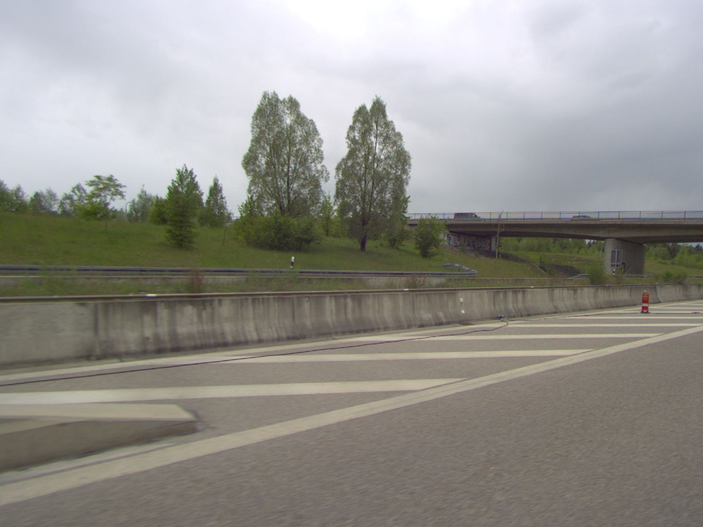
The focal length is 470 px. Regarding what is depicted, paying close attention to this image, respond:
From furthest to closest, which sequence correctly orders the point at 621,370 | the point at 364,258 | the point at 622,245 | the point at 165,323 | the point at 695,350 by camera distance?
the point at 622,245 > the point at 364,258 > the point at 695,350 > the point at 165,323 > the point at 621,370

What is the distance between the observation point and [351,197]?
43.5 meters

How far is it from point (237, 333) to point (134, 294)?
1819 millimetres

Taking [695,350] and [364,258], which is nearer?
[695,350]

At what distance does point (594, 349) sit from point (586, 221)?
63568mm

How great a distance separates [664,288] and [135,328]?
2511 centimetres

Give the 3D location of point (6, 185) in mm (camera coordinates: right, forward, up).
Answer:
(-27659, 39224, 6050)

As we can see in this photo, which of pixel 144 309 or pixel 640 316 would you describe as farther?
pixel 640 316

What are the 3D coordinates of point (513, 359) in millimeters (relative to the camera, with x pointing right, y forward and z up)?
(2710, 7762, -1543)

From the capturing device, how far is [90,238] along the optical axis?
31.2 metres

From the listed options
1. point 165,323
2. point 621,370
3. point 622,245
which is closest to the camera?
point 621,370

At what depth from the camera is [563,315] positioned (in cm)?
1517

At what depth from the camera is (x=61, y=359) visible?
6795mm

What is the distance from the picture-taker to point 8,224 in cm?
3002

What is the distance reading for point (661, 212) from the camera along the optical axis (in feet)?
200

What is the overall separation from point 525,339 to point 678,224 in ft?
213

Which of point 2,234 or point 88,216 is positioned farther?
point 88,216

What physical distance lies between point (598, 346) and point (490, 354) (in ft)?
9.09

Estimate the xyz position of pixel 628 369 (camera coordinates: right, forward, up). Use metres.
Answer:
(4.29, 7.12, -1.57)

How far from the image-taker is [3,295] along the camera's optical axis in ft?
23.5

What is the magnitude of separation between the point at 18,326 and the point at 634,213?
7091 centimetres

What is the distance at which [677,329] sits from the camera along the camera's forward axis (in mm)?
12158

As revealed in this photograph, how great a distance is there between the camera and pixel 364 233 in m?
44.9
